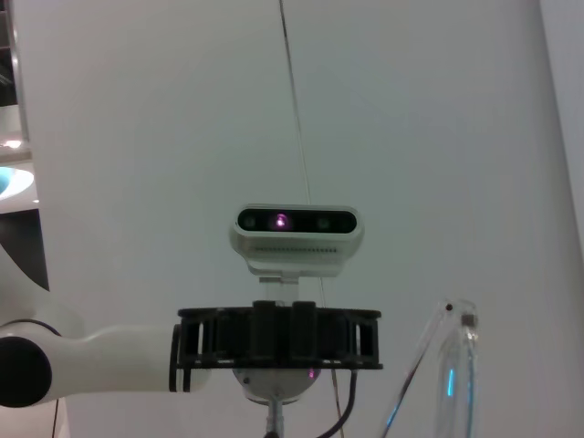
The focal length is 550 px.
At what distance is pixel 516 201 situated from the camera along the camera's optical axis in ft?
2.674

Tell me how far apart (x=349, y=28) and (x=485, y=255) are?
0.389 metres

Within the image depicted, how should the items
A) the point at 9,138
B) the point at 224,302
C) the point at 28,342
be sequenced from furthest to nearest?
1. the point at 9,138
2. the point at 224,302
3. the point at 28,342

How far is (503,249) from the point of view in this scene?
32.10 inches

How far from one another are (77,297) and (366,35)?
22.30 inches

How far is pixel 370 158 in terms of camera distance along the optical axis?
2.667ft

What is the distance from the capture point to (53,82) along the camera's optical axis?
0.810 metres

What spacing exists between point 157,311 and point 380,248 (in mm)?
338

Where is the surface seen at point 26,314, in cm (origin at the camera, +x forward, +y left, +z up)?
(49.3, 24.0, -8.3)

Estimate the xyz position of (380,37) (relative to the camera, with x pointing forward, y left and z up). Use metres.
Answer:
(0.812, -0.119, 0.267)

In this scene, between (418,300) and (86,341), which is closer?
(86,341)

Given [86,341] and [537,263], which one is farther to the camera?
[537,263]

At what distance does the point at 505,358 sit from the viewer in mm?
815

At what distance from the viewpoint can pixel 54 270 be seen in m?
0.804

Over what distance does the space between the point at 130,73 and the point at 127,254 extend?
264 mm

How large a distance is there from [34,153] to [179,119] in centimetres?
21.4

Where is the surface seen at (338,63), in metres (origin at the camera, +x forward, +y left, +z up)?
(0.812, -0.058, 0.230)

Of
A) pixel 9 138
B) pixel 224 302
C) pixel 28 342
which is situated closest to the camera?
pixel 28 342

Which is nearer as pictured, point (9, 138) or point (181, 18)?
point (181, 18)

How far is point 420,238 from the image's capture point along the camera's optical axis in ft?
2.673

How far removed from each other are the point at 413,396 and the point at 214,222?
38.8cm

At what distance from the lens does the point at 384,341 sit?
0.814m

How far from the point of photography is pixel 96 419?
798 millimetres
